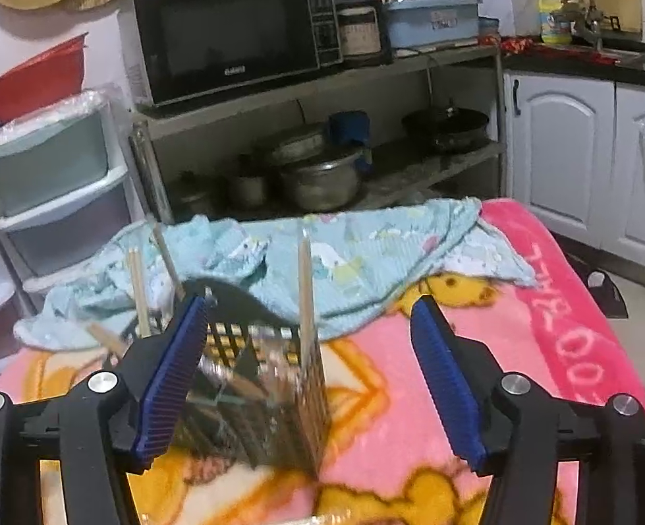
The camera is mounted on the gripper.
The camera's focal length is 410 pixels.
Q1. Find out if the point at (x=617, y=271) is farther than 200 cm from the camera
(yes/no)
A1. no

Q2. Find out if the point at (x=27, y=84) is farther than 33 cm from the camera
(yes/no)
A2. yes

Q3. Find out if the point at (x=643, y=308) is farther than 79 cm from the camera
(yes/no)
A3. yes

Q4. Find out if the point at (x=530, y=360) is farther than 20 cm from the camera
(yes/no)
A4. yes

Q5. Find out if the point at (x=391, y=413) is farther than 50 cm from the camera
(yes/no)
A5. no

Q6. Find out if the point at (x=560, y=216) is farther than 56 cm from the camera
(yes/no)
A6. yes

